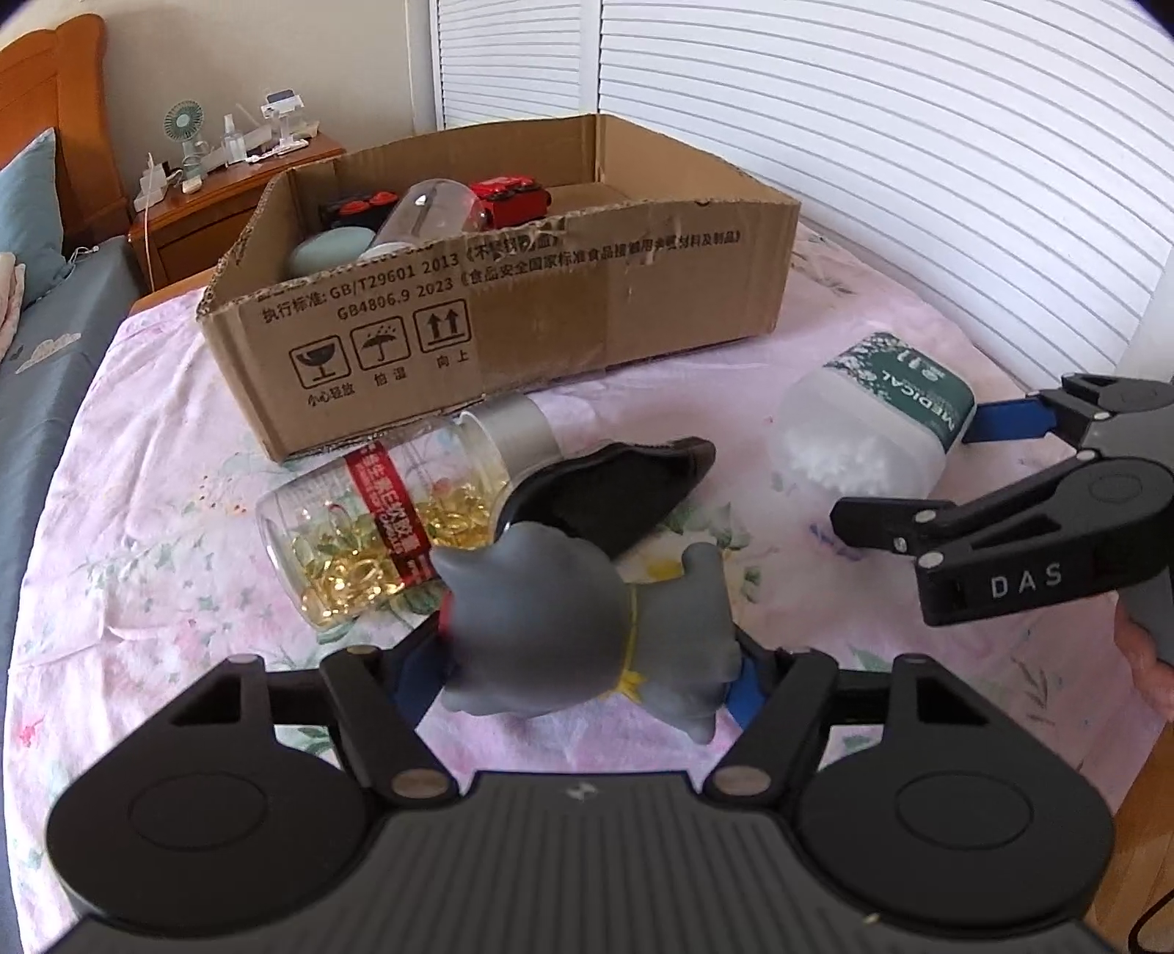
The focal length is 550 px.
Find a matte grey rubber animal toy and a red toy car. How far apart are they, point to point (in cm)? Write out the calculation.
Matte grey rubber animal toy: pixel (544, 627), depth ≈ 11.7 cm
Red toy car: pixel (511, 200), depth ≈ 29.8 cm
Difference in the image plane ≈ 21.0 cm
Depth difference = 29.8 - 11.7 = 18.1 cm
Total distance = √(difference in the image plane² + depth difference²) = √(21.0² + 18.1²) = 27.7 cm
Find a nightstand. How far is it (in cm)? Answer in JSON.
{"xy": [193, 230], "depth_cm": 75.5}
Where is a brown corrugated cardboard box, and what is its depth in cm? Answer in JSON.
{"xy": [662, 249], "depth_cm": 20.1}
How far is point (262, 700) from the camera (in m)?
0.073
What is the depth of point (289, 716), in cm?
7.9
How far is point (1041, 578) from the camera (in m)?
0.097
